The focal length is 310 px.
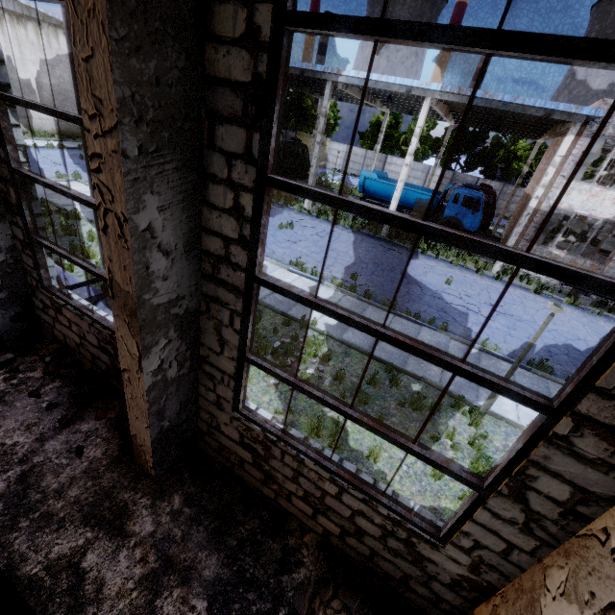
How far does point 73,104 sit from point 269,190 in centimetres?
3594

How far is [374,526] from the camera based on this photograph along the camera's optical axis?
12.1 ft

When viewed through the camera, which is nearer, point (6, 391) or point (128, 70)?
point (128, 70)

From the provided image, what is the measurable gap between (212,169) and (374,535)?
14.7 ft

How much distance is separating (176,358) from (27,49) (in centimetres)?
3446

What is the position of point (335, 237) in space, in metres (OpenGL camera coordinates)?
(1.65, 4.06, -17.92)

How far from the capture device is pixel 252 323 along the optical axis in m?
3.50

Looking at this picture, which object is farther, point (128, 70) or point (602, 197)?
point (602, 197)

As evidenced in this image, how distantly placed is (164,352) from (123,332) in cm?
47

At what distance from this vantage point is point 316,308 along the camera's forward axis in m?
2.93

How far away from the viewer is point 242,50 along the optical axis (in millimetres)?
2326

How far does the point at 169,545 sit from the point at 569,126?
21787 millimetres

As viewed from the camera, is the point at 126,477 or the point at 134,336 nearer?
the point at 134,336

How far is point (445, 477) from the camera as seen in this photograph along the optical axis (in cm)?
604

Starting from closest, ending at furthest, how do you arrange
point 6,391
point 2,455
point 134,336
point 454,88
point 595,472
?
point 595,472, point 134,336, point 2,455, point 6,391, point 454,88

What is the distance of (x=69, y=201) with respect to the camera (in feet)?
47.6

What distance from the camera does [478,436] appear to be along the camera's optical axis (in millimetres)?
6590

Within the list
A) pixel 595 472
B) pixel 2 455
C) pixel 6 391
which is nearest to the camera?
pixel 595 472

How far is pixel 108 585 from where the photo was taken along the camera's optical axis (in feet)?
11.7

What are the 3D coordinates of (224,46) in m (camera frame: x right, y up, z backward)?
(-0.64, 2.02, -2.38)

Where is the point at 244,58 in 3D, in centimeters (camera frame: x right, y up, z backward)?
(-48, 190, -234)

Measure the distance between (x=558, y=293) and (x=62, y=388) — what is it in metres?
21.9

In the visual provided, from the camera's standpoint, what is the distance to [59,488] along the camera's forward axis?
13.6 ft
